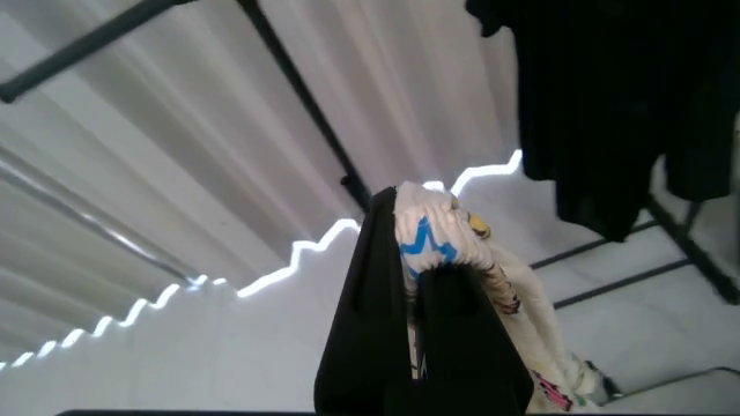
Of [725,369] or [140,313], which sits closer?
[725,369]

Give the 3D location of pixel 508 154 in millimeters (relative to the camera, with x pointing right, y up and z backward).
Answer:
(570, 221, -1496)

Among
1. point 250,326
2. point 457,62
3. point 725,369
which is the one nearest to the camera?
point 725,369

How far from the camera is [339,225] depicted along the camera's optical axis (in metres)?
1.605

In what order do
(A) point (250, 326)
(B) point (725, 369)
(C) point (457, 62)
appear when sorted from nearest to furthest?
(B) point (725, 369)
(C) point (457, 62)
(A) point (250, 326)

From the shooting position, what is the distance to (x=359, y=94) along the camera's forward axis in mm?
1225

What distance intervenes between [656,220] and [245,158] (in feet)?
4.398

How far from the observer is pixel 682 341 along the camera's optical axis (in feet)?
3.171

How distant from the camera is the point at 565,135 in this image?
2.340 ft

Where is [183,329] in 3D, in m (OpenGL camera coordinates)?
(-0.776, -0.515, -1.611)

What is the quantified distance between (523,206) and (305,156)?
0.805 meters

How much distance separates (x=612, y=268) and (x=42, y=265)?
79.71 inches

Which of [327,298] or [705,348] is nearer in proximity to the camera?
[705,348]

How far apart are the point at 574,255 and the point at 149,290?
5.701 ft

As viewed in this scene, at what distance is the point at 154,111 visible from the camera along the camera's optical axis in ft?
3.646

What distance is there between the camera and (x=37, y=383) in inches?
68.96

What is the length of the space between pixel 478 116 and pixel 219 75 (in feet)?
2.970

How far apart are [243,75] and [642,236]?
1.294 metres

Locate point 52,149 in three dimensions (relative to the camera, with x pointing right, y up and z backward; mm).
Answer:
(-940, 182, -1130)

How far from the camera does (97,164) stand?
3.934ft

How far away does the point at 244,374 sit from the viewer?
1.393 m

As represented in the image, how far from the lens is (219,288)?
166.4 cm
